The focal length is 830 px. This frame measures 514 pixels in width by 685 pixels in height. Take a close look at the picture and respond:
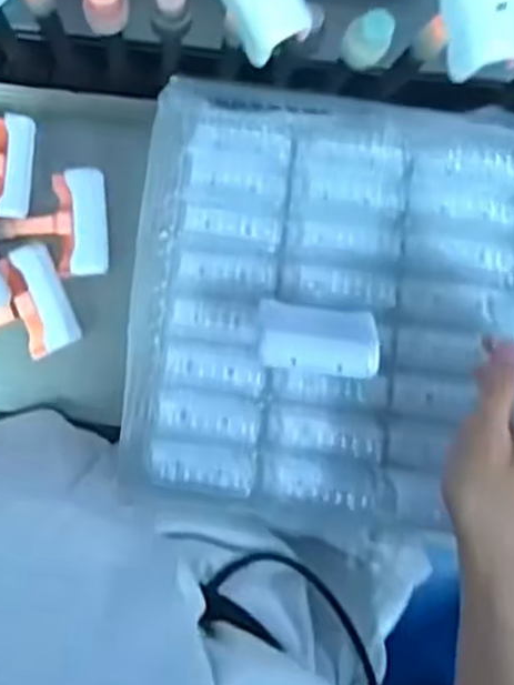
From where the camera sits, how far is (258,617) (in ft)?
1.693

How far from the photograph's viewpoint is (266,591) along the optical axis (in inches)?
21.32

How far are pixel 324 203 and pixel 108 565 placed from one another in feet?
0.934

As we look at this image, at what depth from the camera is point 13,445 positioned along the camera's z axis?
56.9 centimetres

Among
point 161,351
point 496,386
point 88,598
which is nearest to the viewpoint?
point 88,598

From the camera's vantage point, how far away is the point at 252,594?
0.528m

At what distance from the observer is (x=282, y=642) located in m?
0.521

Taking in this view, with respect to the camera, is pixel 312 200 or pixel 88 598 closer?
pixel 88 598

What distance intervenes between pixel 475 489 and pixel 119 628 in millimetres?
222

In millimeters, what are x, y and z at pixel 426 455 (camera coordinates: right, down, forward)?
(110, 69, 596)

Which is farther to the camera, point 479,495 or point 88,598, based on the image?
point 479,495

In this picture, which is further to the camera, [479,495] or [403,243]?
[403,243]

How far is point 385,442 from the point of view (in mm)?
600

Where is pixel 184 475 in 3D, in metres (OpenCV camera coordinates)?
(-0.048, 0.082, 0.568)

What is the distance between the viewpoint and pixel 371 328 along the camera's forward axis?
55.8cm

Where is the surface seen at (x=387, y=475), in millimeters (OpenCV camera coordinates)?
(84, 82, 595)

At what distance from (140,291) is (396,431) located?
0.645ft

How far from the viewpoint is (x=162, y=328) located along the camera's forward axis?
1.883 ft

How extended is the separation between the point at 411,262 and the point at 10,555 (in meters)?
0.332

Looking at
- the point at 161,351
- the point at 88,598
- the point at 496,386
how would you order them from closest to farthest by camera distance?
the point at 88,598 → the point at 496,386 → the point at 161,351

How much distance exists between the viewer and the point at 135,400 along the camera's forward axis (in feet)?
1.900

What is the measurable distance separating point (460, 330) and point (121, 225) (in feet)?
0.806

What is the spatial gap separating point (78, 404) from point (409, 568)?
32.9 centimetres
